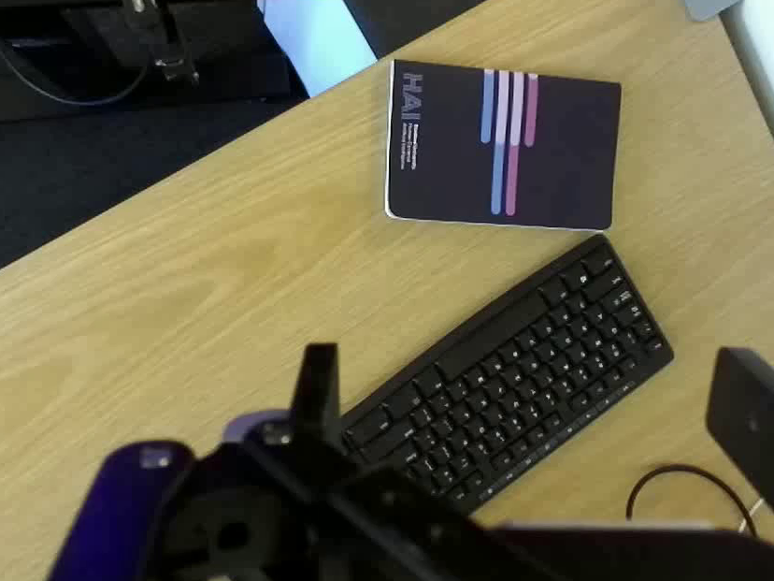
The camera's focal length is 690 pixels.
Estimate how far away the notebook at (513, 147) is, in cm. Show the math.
Physical size ≈ 20.4 cm
Opposite edges: (388, 138), (614, 155)
Size in the image = √((614 − 388)² + (155 − 138)²) = 227 px
Depth = focal length × physical size ÷ size in the image = 690 × 20.4 ÷ 227 = 62.0 cm
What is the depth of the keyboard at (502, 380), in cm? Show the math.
Physical size ≈ 14.4 cm
Opposite edges: (461, 324), (553, 449)
Size in the image = √((553 − 461)² + (449 − 324)²) = 155 px
Depth = focal length × physical size ÷ size in the image = 690 × 14.4 ÷ 155 = 64.1 cm
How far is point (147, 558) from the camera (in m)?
0.087
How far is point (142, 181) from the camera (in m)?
1.183
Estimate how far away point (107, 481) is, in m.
0.101
